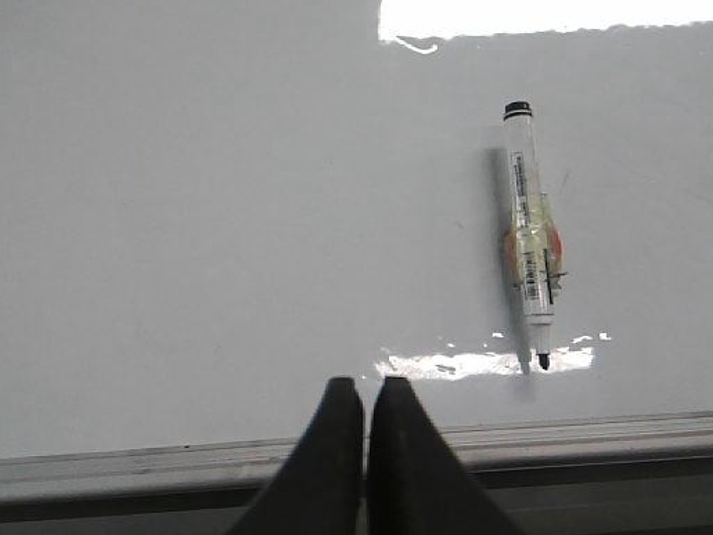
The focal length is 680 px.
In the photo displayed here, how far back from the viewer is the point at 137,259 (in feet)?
1.149

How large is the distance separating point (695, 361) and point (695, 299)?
0.032m

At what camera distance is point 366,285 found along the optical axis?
35.1 centimetres

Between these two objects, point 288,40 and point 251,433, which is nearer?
point 251,433

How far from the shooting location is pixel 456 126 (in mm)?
374

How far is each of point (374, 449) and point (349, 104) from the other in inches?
11.76

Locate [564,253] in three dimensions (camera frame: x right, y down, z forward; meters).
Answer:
(0.110, -0.007, 0.360)

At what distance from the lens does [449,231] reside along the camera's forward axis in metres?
0.359

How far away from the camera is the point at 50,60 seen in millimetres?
376

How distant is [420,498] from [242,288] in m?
0.278

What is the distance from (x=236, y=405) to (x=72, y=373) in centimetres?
8.0

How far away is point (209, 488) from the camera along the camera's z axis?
12.79 inches

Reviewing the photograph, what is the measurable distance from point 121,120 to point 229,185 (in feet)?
0.229

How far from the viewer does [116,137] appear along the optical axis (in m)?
0.366

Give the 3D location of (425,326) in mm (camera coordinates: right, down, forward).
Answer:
(35, 30, 347)

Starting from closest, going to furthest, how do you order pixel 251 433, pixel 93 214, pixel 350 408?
pixel 350 408
pixel 251 433
pixel 93 214

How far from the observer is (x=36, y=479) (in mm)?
323

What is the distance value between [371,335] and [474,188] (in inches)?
3.82

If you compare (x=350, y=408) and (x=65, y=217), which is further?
(x=65, y=217)

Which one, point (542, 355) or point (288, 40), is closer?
point (542, 355)

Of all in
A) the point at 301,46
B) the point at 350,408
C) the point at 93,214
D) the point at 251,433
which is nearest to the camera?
the point at 350,408

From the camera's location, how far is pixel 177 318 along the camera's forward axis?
1.127 ft

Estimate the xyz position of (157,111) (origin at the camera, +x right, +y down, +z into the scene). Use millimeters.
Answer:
(-108, -85, 371)
